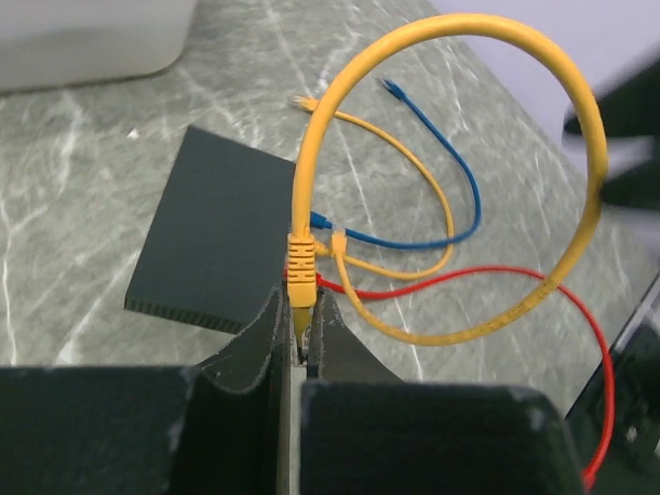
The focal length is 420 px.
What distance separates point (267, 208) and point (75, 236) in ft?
0.455

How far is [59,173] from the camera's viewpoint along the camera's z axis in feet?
1.003

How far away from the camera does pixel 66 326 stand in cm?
26.0

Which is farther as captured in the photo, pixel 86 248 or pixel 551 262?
pixel 551 262

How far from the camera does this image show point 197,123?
38.3 cm

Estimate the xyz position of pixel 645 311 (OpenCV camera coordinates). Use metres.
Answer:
(0.411, 0.084, 0.551)

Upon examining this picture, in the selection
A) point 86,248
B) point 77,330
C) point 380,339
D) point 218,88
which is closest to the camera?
point 77,330

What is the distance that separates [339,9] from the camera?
59.5 cm

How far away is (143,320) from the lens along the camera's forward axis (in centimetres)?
28.2

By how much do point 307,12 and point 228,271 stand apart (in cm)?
41.8

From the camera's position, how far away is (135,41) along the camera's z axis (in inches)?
13.09

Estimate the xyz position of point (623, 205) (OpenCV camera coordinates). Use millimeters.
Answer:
(90, -13, 129)

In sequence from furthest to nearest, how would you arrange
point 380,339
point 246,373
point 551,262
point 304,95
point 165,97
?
point 551,262 > point 304,95 > point 165,97 > point 380,339 > point 246,373

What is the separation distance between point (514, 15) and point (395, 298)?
56.3 cm

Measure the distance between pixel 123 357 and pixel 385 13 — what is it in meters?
0.613

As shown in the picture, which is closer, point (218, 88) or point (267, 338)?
point (267, 338)

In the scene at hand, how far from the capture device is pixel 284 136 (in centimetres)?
42.4

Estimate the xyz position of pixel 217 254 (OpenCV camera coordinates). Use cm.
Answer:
(-8.0, 0.5, 30.1)

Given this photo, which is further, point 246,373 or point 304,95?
point 304,95

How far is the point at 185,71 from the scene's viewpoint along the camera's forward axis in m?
0.408

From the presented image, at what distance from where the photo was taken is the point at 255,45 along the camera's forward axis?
0.474 meters

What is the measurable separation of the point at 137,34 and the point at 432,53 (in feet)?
1.527

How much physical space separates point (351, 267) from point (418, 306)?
0.239ft
